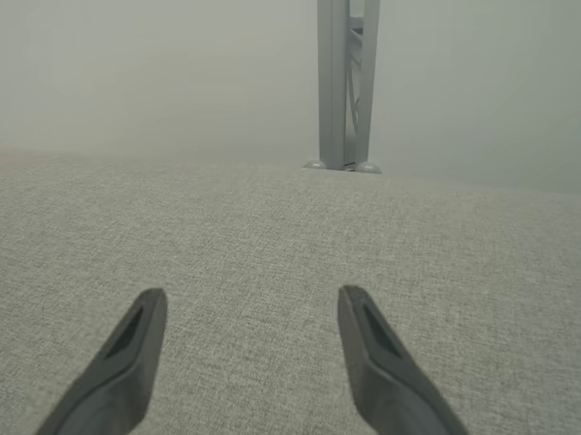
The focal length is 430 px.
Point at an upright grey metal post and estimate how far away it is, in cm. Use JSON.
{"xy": [338, 48], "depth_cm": 54.6}
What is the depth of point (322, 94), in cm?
58.6
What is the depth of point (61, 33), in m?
0.707
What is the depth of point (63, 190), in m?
0.348
